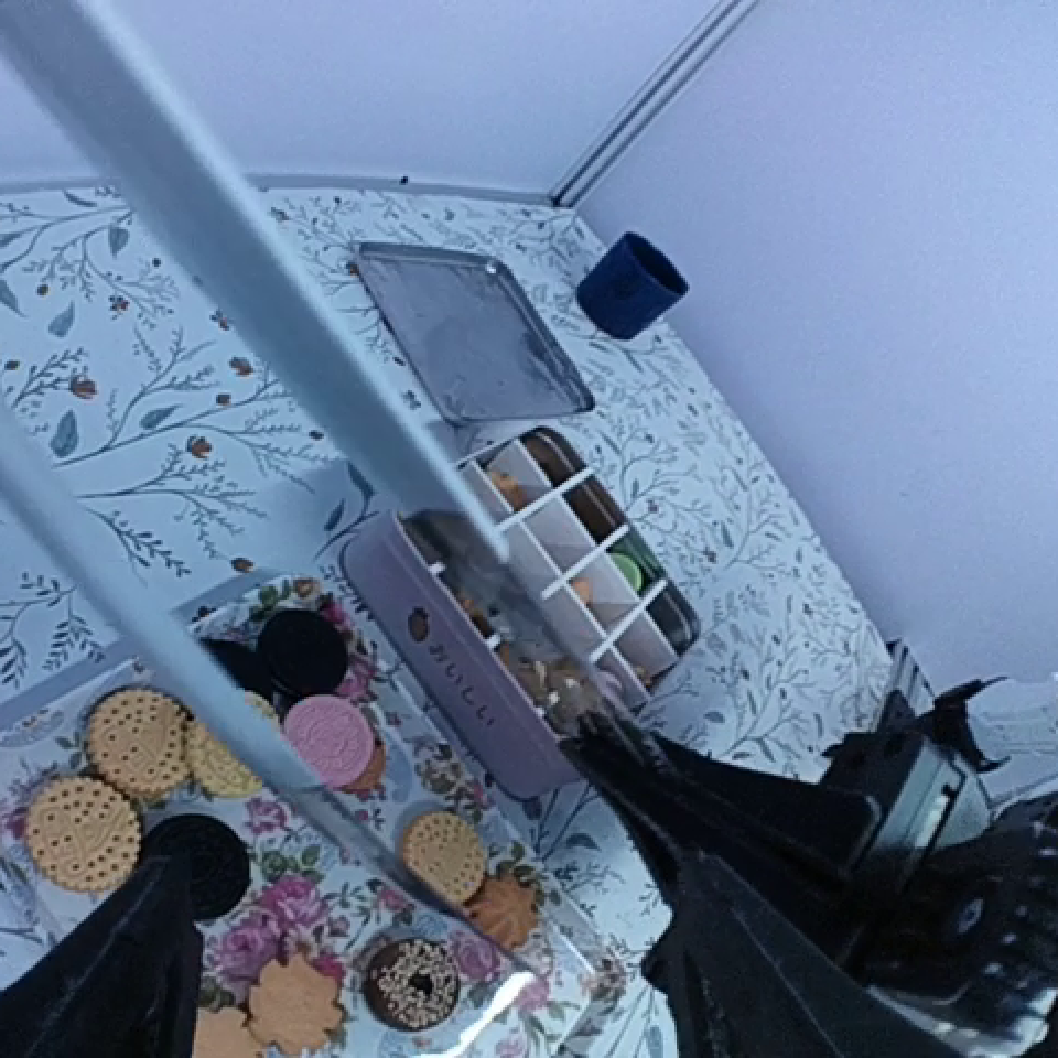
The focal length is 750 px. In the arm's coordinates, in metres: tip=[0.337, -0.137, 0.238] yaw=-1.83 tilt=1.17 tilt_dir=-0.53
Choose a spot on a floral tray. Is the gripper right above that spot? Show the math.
Floral tray: pixel (287, 909)
Spot straight below the gripper: (121, 946)
Offset right in the image ≈ 0.070 m
Offset up in the image ≈ 0.027 m
Image right, in the arm's axes = (cos(yaw), sin(yaw)) = (cos(-1.83), sin(-1.83)) = (-0.256, -0.967)
Image up, in the arm's axes = (-sin(yaw), cos(yaw)) = (0.967, -0.256)
Move = offset right · image right + offset up · image up = 0.070 · (-0.256, -0.967) + 0.027 · (0.967, -0.256) = (0.008, -0.075) m
New position = tip + move = (0.337, -0.137) + (0.008, -0.075) = (0.345, -0.212) m
Length of the move = √(0.008² + (-0.075)²) = 0.075 m
Lined up (within 0.02 m)? 0.075 ≥ 0.02, so no
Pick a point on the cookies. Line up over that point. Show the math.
Cookies: pixel (142, 739)
Spot straight below the gripper: (121, 946)
Offset right in the image ≈ -0.006 m (as if seen from straight overhead; perspective puts the point's pixel right of the landing spot)
Offset up in the image ≈ 0.087 m
Image right, in the arm's axes = (cos(yaw), sin(yaw)) = (cos(-1.83), sin(-1.83)) = (-0.256, -0.967)
Image up, in the arm's axes = (-sin(yaw), cos(yaw)) = (0.967, -0.256)
Move = offset right · image right + offset up · image up = -0.006 · (-0.256, -0.967) + 0.087 · (0.967, -0.256) = (0.086, -0.016) m
New position = tip + move = (0.337, -0.137) + (0.086, -0.016) = (0.423, -0.153) m
Length of the move = √(0.086² + (-0.016)²) = 0.087 m
Already lined up (within 0.02 m)? 0.087 ≥ 0.02, so no
